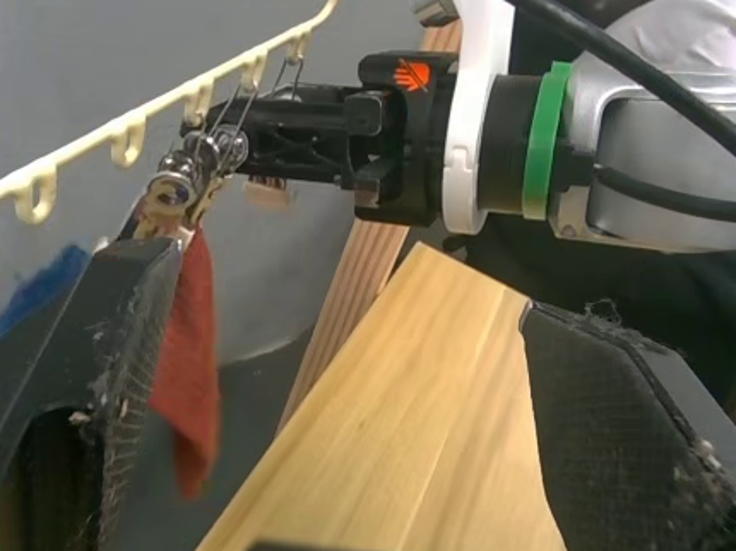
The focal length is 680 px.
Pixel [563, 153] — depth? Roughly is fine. 22 cm
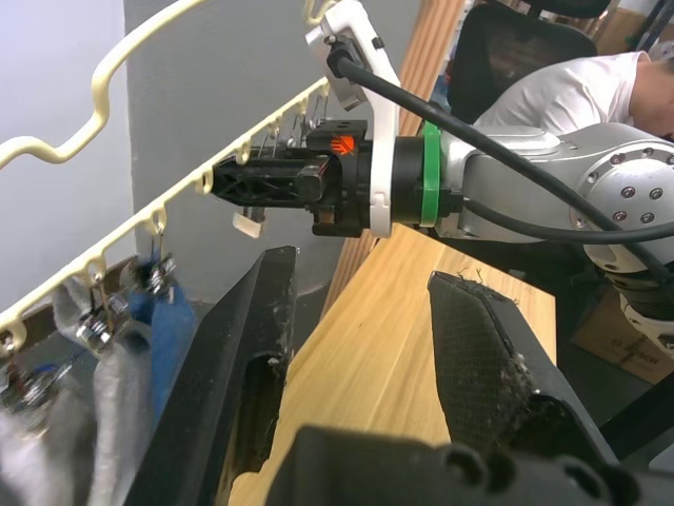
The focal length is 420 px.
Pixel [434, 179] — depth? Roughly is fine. 21 cm
